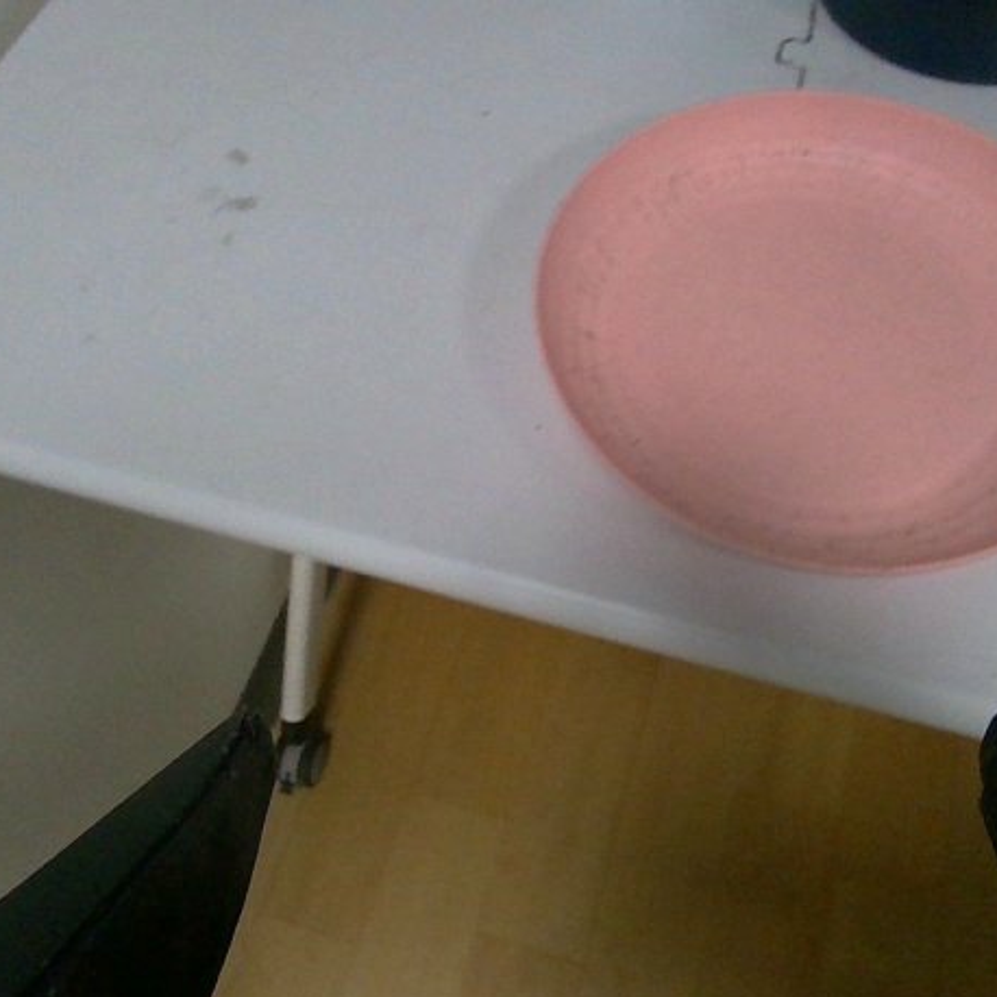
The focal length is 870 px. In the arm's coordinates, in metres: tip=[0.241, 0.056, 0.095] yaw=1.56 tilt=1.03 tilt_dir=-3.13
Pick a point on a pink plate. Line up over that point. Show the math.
Pink plate: pixel (837, 327)
Going straight down, the gripper lands at: (553, 977)
Error right in the picture ~ 0.113 m
Error up in the picture ~ 0.218 m
Picture right, in the arm's axes = (cos(yaw), sin(yaw)) = (cos(1.56), sin(1.56)) = (0.011, 1.000)
Picture up, in the arm's axes = (-sin(yaw), cos(yaw)) = (-1.000, 0.011)
Move = error right * picture right + error up * picture up = 0.113 * (0.011, 1.000) + 0.218 * (-1.000, 0.011) = (-0.217, 0.115) m
Goal = tip + move = (0.241, 0.056) + (-0.217, 0.115) = (0.024, 0.171) m
Distance to move = sqrt((-0.217)**2 + 0.115**2) = 0.246 m
Lined up before the move (within 0.02 m)? 0.246 >= 0.02, so no
